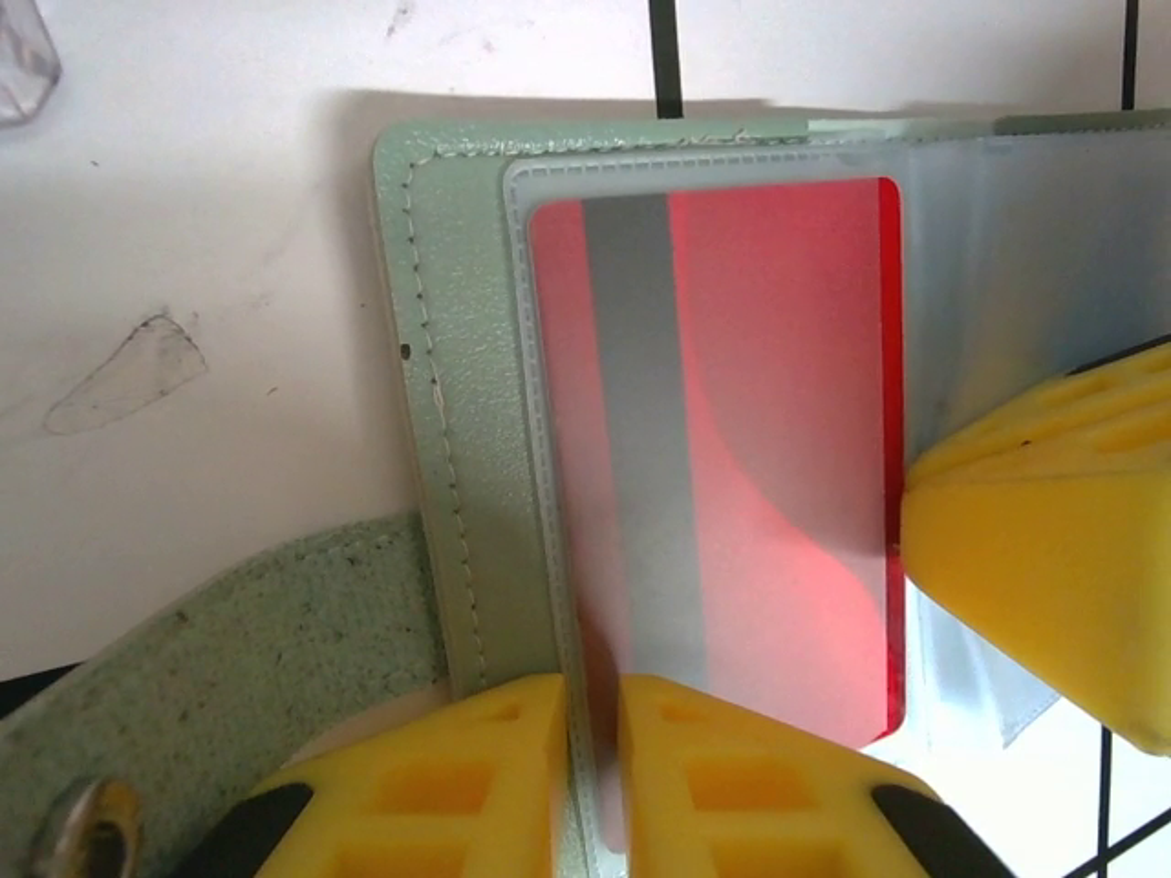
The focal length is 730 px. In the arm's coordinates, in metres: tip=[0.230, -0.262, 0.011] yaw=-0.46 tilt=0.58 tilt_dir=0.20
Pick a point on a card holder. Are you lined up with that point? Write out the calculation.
Card holder: pixel (458, 385)
Where the gripper would land: (592, 706)
Error right in the image: about -0.017 m
Error up in the image: about 0.042 m
Image right, in the arm's axes = (cos(yaw), sin(yaw)) = (cos(-0.46), sin(-0.46)) = (0.896, -0.444)
Image up, in the arm's axes = (-sin(yaw), cos(yaw)) = (0.444, 0.896)
Move = error right * image right + error up * image up = -0.017 * (0.896, -0.444) + 0.042 * (0.444, 0.896) = (0.003, 0.045) m
New position = tip + move = (0.230, -0.262) + (0.003, 0.045) = (0.233, -0.217) m
Length of the move = sqrt(0.003^2 + 0.045^2) = 0.045 m
Lined up (within 0.02 m)? 0.045 >= 0.02, so no
